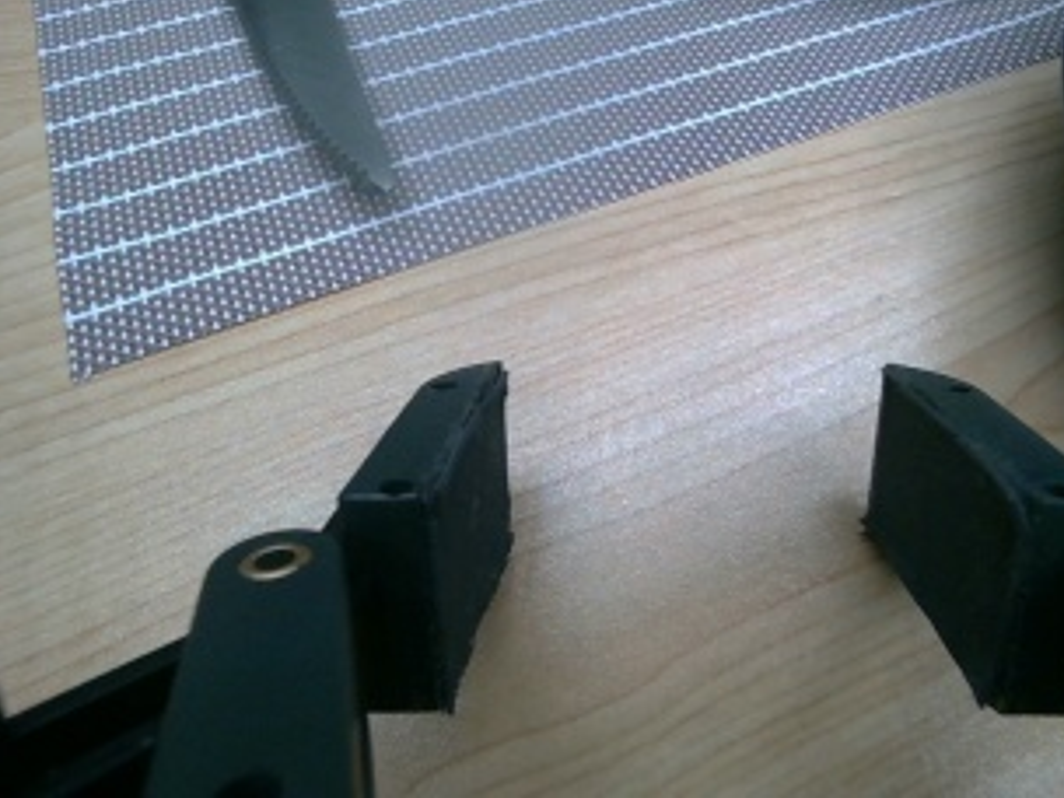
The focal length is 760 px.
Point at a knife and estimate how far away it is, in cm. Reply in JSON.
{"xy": [292, 36], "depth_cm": 15.4}
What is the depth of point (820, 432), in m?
0.115
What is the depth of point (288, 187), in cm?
13.9
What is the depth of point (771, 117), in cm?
15.0
